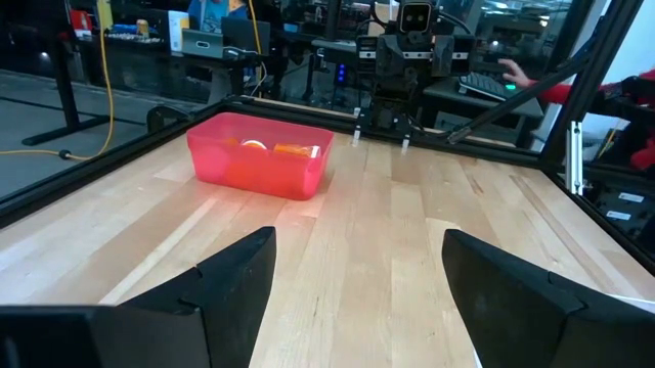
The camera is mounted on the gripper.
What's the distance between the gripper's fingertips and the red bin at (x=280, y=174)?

approximately 32.4 cm

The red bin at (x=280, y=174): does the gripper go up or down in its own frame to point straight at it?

down

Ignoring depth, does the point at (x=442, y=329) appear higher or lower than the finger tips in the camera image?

lower

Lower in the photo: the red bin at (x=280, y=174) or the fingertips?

the fingertips

